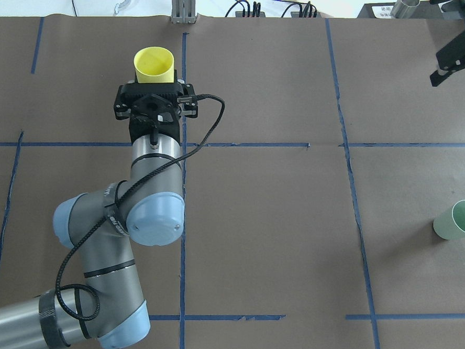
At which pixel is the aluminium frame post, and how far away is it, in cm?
(183, 11), 99.3 cm
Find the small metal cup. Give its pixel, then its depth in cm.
(402, 9), 107.4 cm
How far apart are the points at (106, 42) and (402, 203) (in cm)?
86.0
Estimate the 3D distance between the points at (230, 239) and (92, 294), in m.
0.384
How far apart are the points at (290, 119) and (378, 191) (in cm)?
27.0
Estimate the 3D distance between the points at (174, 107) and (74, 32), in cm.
67.2
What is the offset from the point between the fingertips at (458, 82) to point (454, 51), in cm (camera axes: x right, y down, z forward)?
-6.2, -2.0, -7.9
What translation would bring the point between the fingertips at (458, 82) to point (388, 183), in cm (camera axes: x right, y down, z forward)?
3.6, 15.8, 27.6
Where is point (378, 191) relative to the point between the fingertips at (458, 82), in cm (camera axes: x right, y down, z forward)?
1.0, 17.6, 27.1
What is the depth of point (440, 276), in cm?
78.9
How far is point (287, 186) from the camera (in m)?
0.862
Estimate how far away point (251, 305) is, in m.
0.766
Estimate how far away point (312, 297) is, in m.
0.771
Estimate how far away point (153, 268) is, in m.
0.791
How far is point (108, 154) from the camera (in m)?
0.889
